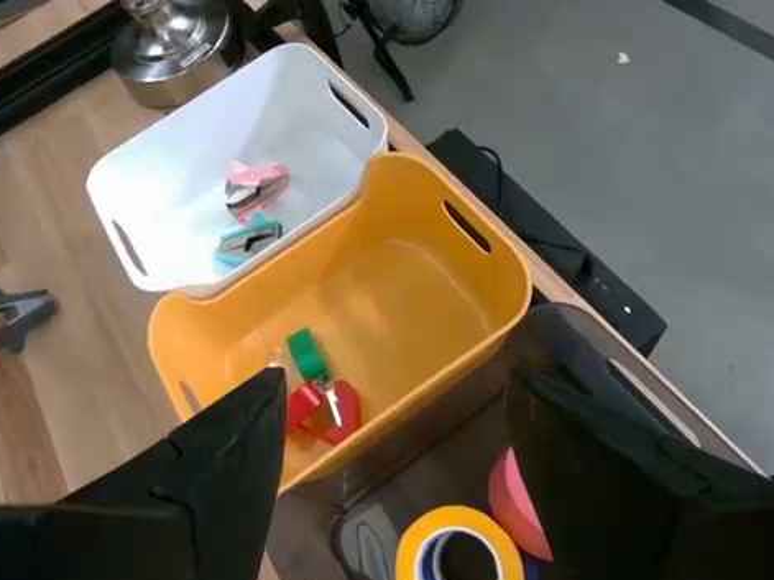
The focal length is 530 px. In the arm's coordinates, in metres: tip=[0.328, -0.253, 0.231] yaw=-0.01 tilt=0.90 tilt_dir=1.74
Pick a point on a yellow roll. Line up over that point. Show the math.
Yellow roll: at (456, 551)
Spot straight below the gripper: (455, 510)
Error right in the picture ≈ -0.003 m
Error up in the picture ≈ -0.016 m
Picture right, in the arm's axes = (cos(yaw), sin(yaw)) = (cos(-0.01), sin(-0.01)) = (1.000, -0.010)
Picture up, in the arm's axes = (-sin(yaw), cos(yaw)) = (0.010, 1.000)
Move = error right * picture right + error up * picture up = -0.003 * (1.000, -0.010) + (-0.016) * (0.010, 1.000) = (-0.003, -0.016) m
Target = tip + move = (0.328, -0.253) + (-0.003, -0.016) = (0.325, -0.269) m
Distance to move = sqrt((-0.003)^2 + (-0.016)^2) = 0.016 m
Lined up already (within 0.02 m)? 0.016 < 0.02, so yes
